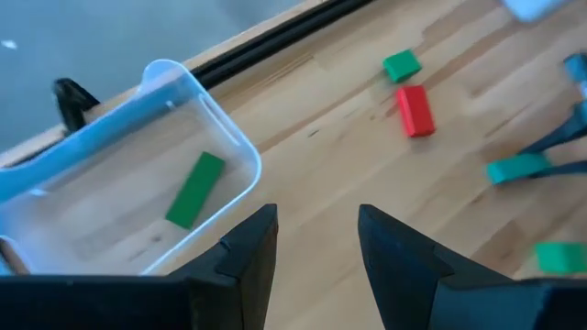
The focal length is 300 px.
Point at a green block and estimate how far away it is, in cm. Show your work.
Location: (182, 214)
Edge pixels: (177, 223), (215, 157)
Size in the image = √((215 − 177)² + (223 − 157)²) = 76 px
Real size ≈ 7.5 cm
Distance from the camera = focal length × real size ÷ size in the image = 300 × 7.5 ÷ 76 = 29.6 cm
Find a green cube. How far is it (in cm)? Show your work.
Location: (516, 168)
Edge pixels: (515, 156), (521, 177)
Size in the image = √((521 − 515)² + (177 − 156)²) = 22 px
Real size ≈ 2.5 cm
Distance from the camera = focal length × real size ÷ size in the image = 300 × 2.5 ÷ 22 = 34.1 cm
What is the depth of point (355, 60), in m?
0.370
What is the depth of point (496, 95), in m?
0.383
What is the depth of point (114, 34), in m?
1.203
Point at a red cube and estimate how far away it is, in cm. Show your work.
Location: (413, 100)
Edge pixels: (409, 86), (421, 135)
Size in the image = √((421 − 409)² + (135 − 86)²) = 50 px
Real size ≈ 6.2 cm
Distance from the camera = focal length × real size ÷ size in the image = 300 × 6.2 ÷ 50 = 37.2 cm
